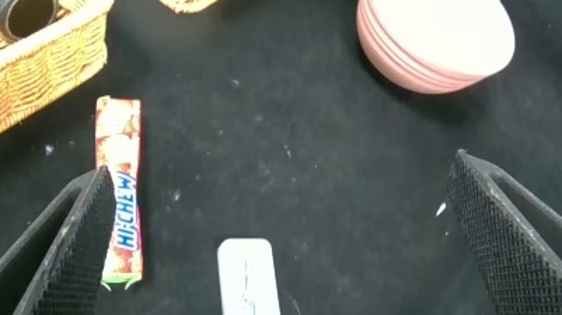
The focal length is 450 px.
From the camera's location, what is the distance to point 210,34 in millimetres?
395

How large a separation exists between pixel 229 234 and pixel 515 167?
30.5 centimetres

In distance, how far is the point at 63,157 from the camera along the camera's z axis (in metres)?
0.292

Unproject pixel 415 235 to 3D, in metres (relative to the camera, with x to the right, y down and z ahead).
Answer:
(0.108, 0.064, 0.372)

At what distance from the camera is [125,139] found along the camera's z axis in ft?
0.969

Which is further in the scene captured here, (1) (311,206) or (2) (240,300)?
(1) (311,206)

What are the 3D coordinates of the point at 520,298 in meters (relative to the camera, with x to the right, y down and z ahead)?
(0.049, 0.029, 0.094)

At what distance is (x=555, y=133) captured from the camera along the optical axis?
20.02 inches

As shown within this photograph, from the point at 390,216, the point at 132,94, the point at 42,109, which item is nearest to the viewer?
the point at 42,109

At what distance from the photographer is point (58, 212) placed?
95 millimetres

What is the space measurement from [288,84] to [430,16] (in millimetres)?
174

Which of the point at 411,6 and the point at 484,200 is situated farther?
the point at 411,6

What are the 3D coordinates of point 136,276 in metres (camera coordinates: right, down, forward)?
(-0.087, 0.071, 0.261)

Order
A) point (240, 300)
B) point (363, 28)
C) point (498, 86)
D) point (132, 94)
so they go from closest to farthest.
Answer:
point (240, 300)
point (132, 94)
point (363, 28)
point (498, 86)

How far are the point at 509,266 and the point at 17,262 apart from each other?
10.0cm

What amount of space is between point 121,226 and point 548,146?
44.1cm

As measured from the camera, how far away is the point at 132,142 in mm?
297

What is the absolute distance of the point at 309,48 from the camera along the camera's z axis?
433 millimetres

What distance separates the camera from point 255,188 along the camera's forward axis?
1.105 feet

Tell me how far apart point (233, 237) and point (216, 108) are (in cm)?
10.7

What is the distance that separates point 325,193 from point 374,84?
0.456 ft

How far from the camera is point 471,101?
48.3 cm
